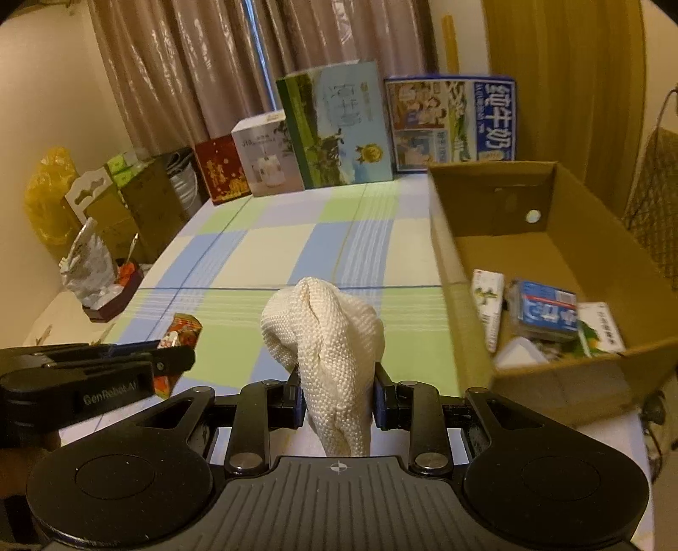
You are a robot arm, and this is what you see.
Prompt: the depth at the spot at pixel (403, 395) (centimetres)?
Response: 9.6cm

Prompt: From this vantage point, how far off is the spot at pixel (238, 76) (centimetres)?
Response: 110.2cm

Prompt: Distance of the spot at pixel (459, 244) from the lens (centimetres)?
Response: 45.0cm

Prompt: What depth does the camera see the spot at pixel (107, 98) at (centimetres)?
Response: 115.2cm

Prompt: I'd like the distance from the camera to the spot at pixel (357, 138). Give it in centimetres.
Response: 59.0cm

Prompt: Next: the spot at pixel (415, 55) or the spot at pixel (504, 61), which is closer to the camera?
Response: the spot at pixel (504, 61)

